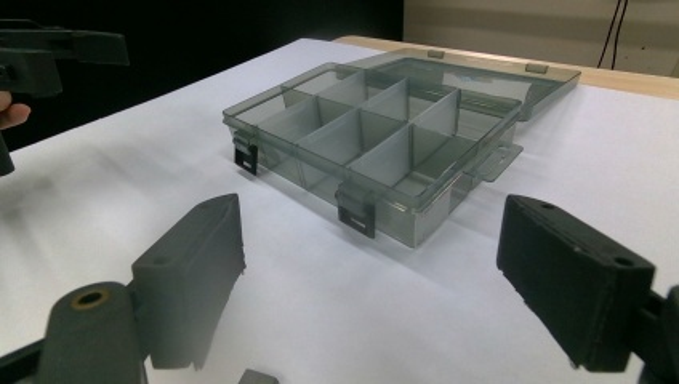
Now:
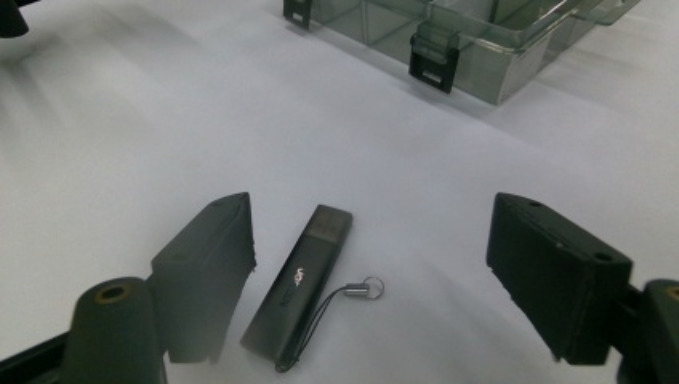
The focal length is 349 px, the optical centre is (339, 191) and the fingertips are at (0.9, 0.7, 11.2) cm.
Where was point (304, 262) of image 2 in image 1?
out of view
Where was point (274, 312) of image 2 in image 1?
out of view
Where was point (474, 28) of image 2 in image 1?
[382, 190]
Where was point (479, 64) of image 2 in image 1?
[394, 216]
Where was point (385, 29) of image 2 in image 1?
[318, 176]
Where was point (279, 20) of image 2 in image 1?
[232, 164]
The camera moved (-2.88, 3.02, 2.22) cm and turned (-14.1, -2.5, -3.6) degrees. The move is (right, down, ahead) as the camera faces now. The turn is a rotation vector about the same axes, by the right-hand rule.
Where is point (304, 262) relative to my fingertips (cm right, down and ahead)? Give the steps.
Match in image 1: out of view, so can't triangulate
Depth ≈ 13.0 cm
Right of the camera = (x − centre x) × depth / focal length = (304 − 339) × 13.0 / 349 = -1.3 cm
Down from the camera = (y − centre y) × depth / focal length = (262 − 191) × 13.0 / 349 = 2.6 cm
From the fingertips = (right, down, depth) − fingertips = (-1.3, 2.6, 13.0) − (0.9, 0.7, 11.2) = (-2.2, 1.9, 1.8) cm
Would the fingertips close on that exact spot? no
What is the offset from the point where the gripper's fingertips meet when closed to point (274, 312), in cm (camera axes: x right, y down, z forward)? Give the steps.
Match in image 1: out of view, so can't triangulate
Depth ≈ 12.0 cm
Right of the camera = (x − centre x) × depth / focal length = (274 − 339) × 12.0 / 349 = -2.2 cm
Down from the camera = (y − centre y) × depth / focal length = (312 − 191) × 12.0 / 349 = 4.2 cm
From the fingertips = (right, down, depth) − fingertips = (-2.2, 4.2, 12.0) − (0.9, 0.7, 11.2) = (-3.1, 3.5, 0.8) cm
Would the fingertips close on that exact spot? no
